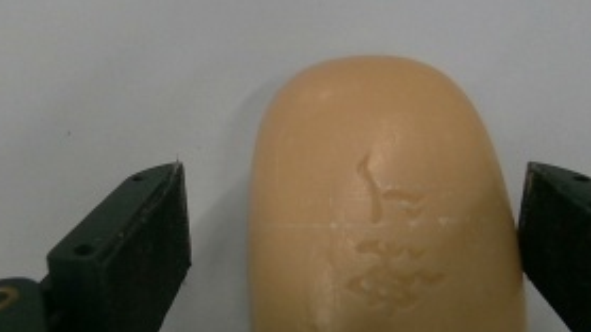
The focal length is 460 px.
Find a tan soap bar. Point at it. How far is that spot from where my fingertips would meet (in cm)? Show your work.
Where the fingertips would meet: at (343, 194), depth ≈ 11.4 cm
Tan soap bar: at (390, 313), depth ≈ 8.5 cm
Forward = object depth − fingertip depth = 8.5 − 11.4 = -2.9 cm
Right of the fingertips ≈ 0.6 cm
Down from the fingertips ≈ 2.0 cm
Distance = √(forward² + right² + down²) = √((-2.9)² + 0.6² + 2.0²) = 3.6 cm
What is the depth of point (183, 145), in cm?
12.4
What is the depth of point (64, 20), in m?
0.14
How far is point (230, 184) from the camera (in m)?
0.12
